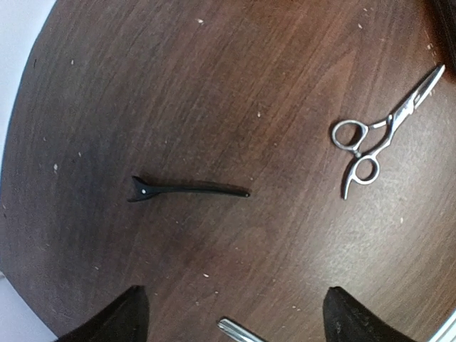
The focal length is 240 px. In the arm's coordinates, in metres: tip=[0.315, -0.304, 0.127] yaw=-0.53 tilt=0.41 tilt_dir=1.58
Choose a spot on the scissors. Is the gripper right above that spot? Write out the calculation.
Scissors: at (422, 90)
Where the gripper would land: (265, 228)
Error right in the image ≈ 0.148 m
Error up in the image ≈ 0.129 m
Image right, in the arm's axes = (cos(yaw), sin(yaw)) = (cos(-0.53), sin(-0.53)) = (0.863, -0.506)
Image up, in the arm's axes = (-sin(yaw), cos(yaw)) = (0.506, 0.863)
Move = error right * image right + error up * image up = 0.148 * (0.863, -0.506) + 0.129 * (0.506, 0.863) = (0.193, 0.036) m
Goal = tip + move = (0.315, -0.304) + (0.193, 0.036) = (0.508, -0.268) m
Length of the move = sqrt(0.193^2 + 0.036^2) = 0.196 m
Lined up (within 0.02 m)? 0.196 >= 0.02, so no
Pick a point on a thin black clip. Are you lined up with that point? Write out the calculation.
Thin black clip: at (146, 192)
Where the gripper would land: (265, 228)
Error right in the image ≈ -0.109 m
Error up in the image ≈ 0.031 m
Image right, in the arm's axes = (cos(yaw), sin(yaw)) = (cos(-0.53), sin(-0.53)) = (0.863, -0.506)
Image up, in the arm's axes = (-sin(yaw), cos(yaw)) = (0.506, 0.863)
Move = error right * image right + error up * image up = -0.109 * (0.863, -0.506) + 0.031 * (0.506, 0.863) = (-0.078, 0.082) m
Goal = tip + move = (0.315, -0.304) + (-0.078, 0.082) = (0.237, -0.222) m
Length of the move = sqrt((-0.078)^2 + 0.082^2) = 0.113 m
Lined up (within 0.02 m)? 0.113 >= 0.02, so no
